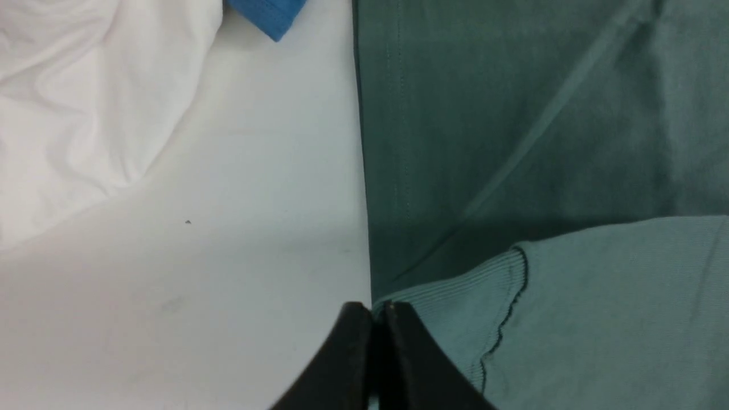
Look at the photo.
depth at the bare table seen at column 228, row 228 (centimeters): 28.6
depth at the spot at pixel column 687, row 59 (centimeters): 22.9
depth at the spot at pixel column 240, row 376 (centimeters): 28.3
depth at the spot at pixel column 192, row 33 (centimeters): 25.8
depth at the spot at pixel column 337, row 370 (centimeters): 8.5
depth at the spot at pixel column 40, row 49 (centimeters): 25.1
